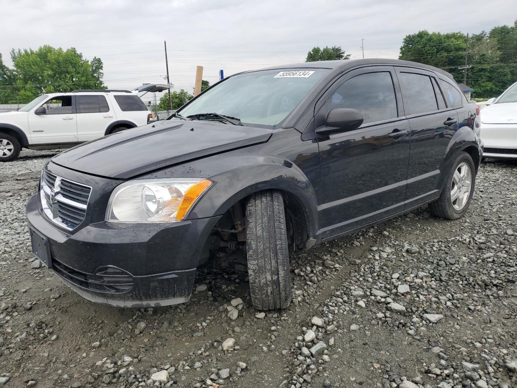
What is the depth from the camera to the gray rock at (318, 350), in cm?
218.4
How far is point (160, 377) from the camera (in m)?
2.008
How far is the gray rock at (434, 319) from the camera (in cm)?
247.7
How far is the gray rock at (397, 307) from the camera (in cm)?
258.2
